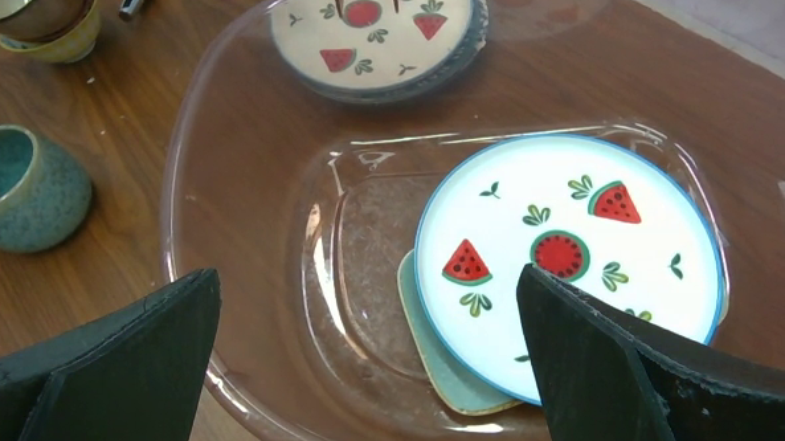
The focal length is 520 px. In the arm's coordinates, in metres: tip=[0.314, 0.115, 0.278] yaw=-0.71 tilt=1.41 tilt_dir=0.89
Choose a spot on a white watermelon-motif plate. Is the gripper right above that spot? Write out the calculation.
White watermelon-motif plate: pixel (577, 207)
Going straight down, the gripper lands at: (423, 422)
Gap right in the picture: about 0.126 m
Gap up in the picture: about 0.144 m
Picture right, in the arm's axes = (cos(yaw), sin(yaw)) = (cos(-0.71), sin(-0.71)) = (0.758, -0.652)
Picture up, in the arm's axes = (-sin(yaw), cos(yaw)) = (0.652, 0.758)
Move = gap right * picture right + gap up * picture up = 0.126 * (0.758, -0.652) + 0.144 * (0.652, 0.758) = (0.189, 0.027) m
Target = tip + move = (0.314, 0.115) + (0.189, 0.027) = (0.503, 0.142) m
Length of the move = sqrt(0.189^2 + 0.027^2) = 0.191 m
Lined up (within 0.02 m)? 0.191 >= 0.02, so no
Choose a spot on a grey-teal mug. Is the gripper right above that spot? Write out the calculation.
Grey-teal mug: pixel (12, 213)
Going straight down, the gripper lands at: (423, 422)
Gap right in the picture: about -0.330 m
Gap up in the picture: about 0.158 m
Picture right, in the arm's axes = (cos(yaw), sin(yaw)) = (cos(-0.71), sin(-0.71)) = (0.758, -0.652)
Picture up, in the arm's axes = (-sin(yaw), cos(yaw)) = (0.652, 0.758)
Move = gap right * picture right + gap up * picture up = -0.330 * (0.758, -0.652) + 0.158 * (0.652, 0.758) = (-0.147, 0.335) m
Target = tip + move = (0.314, 0.115) + (-0.147, 0.335) = (0.167, 0.450) m
Length of the move = sqrt((-0.147)^2 + 0.335^2) = 0.366 m
Lined up (within 0.02 m)? 0.366 >= 0.02, so no
